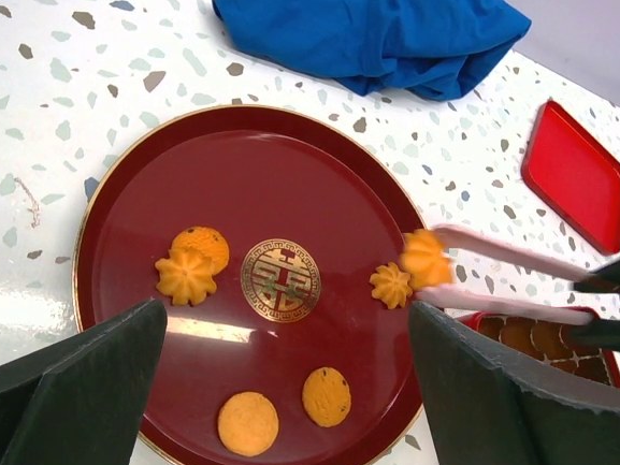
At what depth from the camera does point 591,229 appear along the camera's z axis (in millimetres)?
573

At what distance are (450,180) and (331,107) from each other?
6.38 inches

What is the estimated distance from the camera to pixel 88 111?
0.326m

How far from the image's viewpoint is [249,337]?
1.031ft

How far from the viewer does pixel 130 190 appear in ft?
1.030

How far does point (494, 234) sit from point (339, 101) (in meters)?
0.234

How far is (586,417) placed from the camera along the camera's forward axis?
57mm

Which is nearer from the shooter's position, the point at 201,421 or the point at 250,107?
the point at 201,421

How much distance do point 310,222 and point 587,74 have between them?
655 mm

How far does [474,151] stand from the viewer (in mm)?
521

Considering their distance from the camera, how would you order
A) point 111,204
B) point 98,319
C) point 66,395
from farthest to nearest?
point 111,204 → point 98,319 → point 66,395

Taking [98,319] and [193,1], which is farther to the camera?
[193,1]

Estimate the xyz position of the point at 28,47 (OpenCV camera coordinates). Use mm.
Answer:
(-217, -143, 323)

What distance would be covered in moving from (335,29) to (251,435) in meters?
0.381

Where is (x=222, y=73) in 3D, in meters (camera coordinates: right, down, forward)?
(-0.082, -0.149, 0.395)

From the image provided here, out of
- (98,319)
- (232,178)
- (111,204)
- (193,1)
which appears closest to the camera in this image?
(98,319)

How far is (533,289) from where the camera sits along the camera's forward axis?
47.9 centimetres

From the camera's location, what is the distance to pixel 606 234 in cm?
58.3

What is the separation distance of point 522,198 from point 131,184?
458 mm

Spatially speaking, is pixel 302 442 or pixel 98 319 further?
pixel 302 442

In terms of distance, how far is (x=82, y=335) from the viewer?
10.5 centimetres

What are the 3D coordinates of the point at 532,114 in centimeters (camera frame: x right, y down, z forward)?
(32.6, -17.3, 61.4)

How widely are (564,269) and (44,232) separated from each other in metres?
0.341
